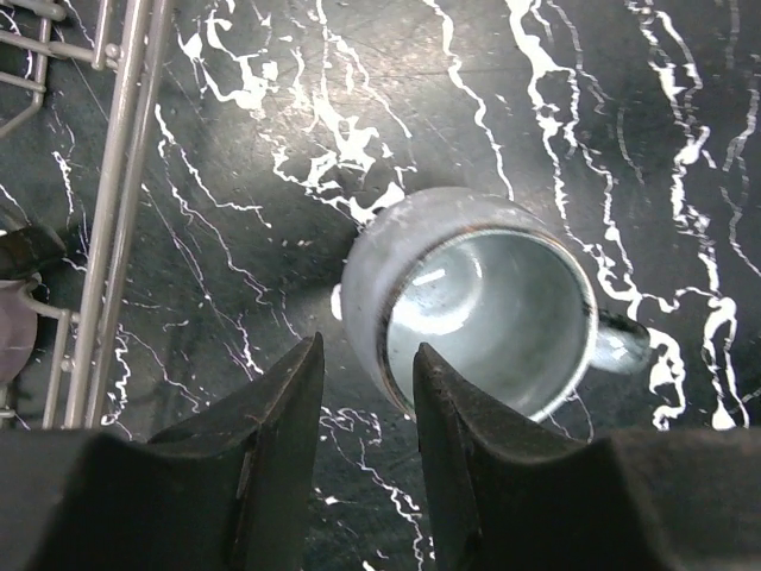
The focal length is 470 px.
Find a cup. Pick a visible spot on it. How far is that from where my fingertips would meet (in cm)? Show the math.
Where the fingertips would meet: pixel (366, 348), depth ~ 14.9 cm
Cup: pixel (456, 270), depth ~ 24.5 cm
Forward = object depth - fingertip depth = 24.5 - 14.9 = 9.6 cm
Right of the fingertips ~ 4.6 cm
Down from the fingertips ~ -2.8 cm
Total distance = sqrt(forward**2 + right**2 + down**2) = sqrt(9.6**2 + 4.6**2 + (-2.8)**2) = 11.0 cm
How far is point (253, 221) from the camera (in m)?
0.23
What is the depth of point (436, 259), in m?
0.24
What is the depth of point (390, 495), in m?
0.28
